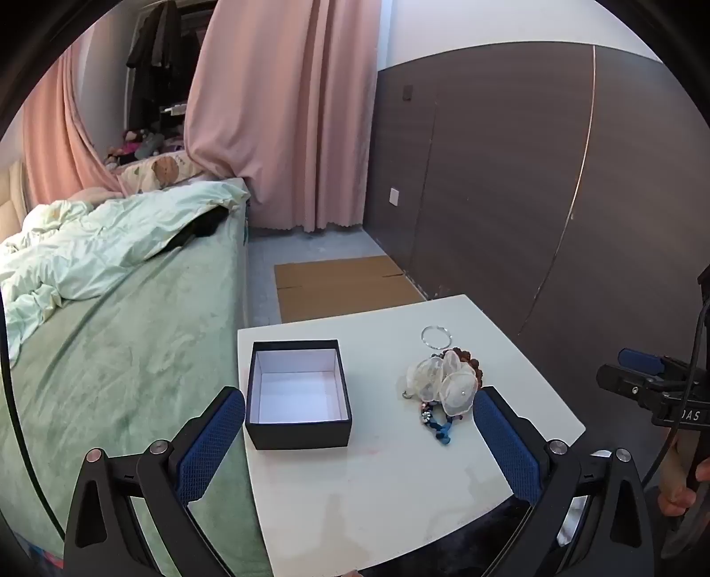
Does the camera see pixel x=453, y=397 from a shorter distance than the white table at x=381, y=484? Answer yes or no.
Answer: No.
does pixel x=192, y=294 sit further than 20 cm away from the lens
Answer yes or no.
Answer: Yes.
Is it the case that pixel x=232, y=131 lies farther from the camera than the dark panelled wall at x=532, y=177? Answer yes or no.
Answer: Yes.
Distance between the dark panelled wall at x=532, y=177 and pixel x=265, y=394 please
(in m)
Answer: Around 0.859 m.
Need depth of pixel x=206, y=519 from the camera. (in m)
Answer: Around 0.180 m.
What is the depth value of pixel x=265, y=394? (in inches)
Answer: Around 12.4 in.
